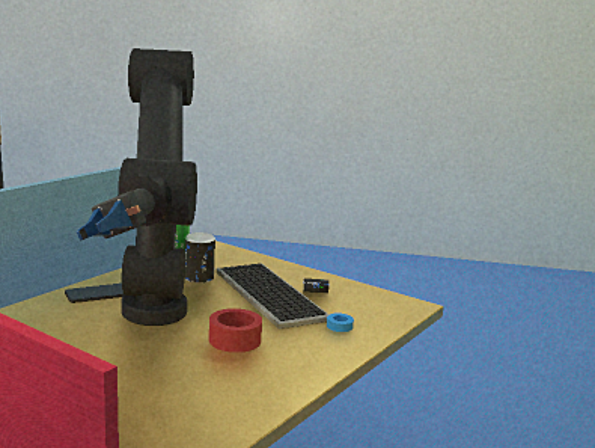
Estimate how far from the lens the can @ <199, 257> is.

1.70 m

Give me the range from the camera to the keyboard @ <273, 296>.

1.64 m

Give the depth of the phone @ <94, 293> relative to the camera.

1.60 m

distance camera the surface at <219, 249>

1.98 m

